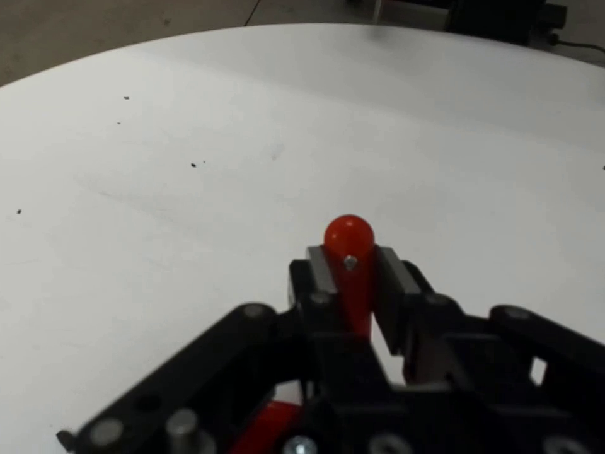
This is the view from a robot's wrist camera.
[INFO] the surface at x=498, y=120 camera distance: 319 mm
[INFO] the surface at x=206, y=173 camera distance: 304 mm
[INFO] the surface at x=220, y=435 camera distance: 98 mm
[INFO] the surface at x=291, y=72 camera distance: 342 mm
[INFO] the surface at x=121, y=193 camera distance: 297 mm
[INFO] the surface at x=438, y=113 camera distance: 323 mm
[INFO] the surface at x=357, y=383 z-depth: 91 mm
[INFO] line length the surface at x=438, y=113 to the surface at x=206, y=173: 162 mm
